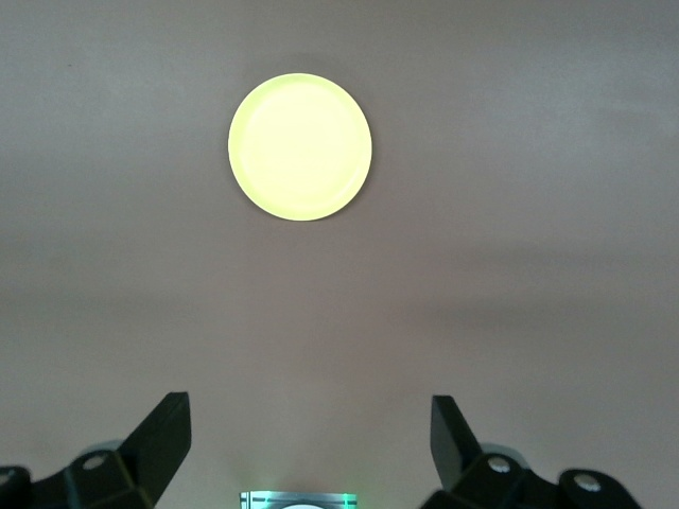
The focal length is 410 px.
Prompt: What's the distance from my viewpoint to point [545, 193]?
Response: 56.0 cm

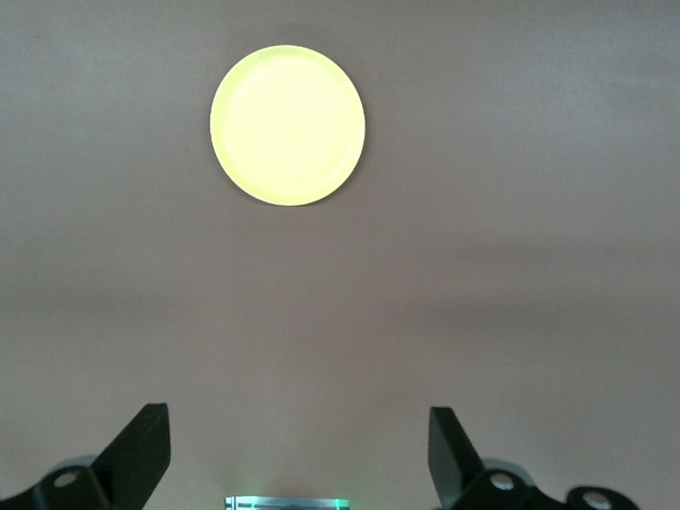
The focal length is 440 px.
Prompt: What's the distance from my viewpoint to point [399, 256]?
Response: 58.7 cm

